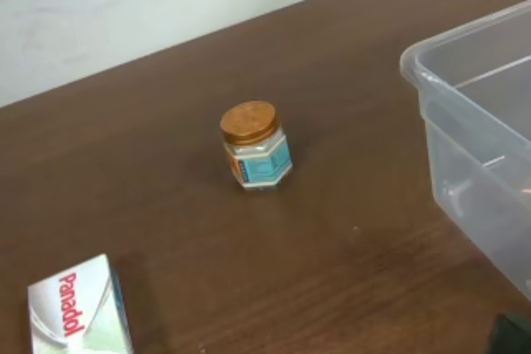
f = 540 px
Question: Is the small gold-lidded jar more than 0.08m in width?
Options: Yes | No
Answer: No

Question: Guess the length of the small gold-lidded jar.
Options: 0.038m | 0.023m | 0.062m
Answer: 0.062m

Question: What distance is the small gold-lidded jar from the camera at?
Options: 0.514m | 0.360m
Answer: 0.360m

